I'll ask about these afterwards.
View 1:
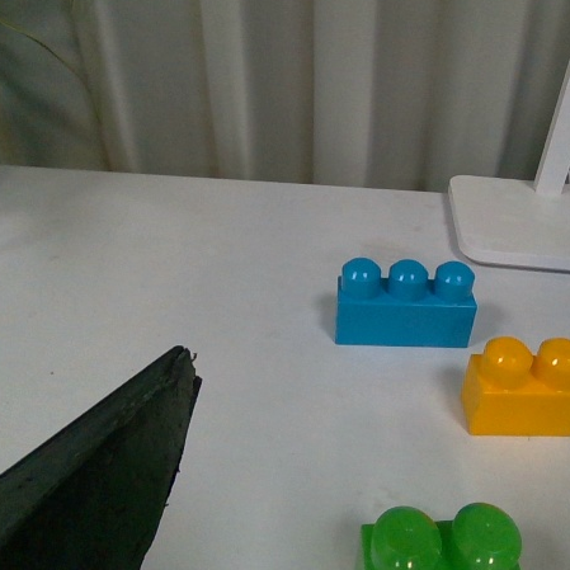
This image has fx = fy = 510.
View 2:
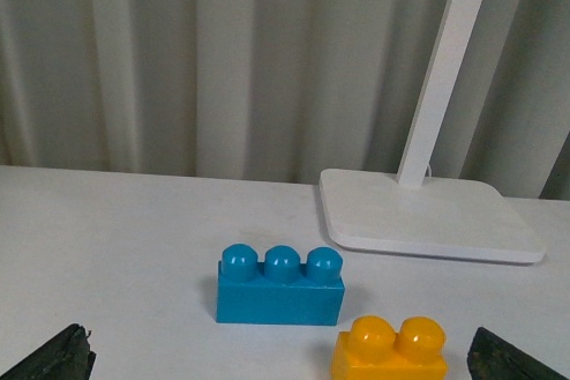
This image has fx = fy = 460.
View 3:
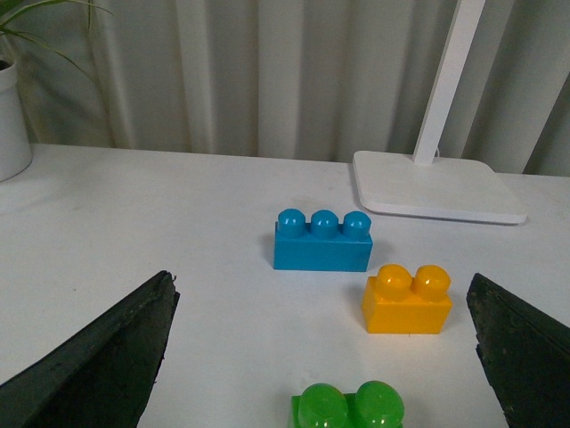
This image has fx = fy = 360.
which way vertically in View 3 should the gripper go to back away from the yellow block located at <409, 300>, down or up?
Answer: up
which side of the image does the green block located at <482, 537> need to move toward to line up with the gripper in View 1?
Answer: left
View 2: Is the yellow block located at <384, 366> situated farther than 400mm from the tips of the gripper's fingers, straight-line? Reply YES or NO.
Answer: NO
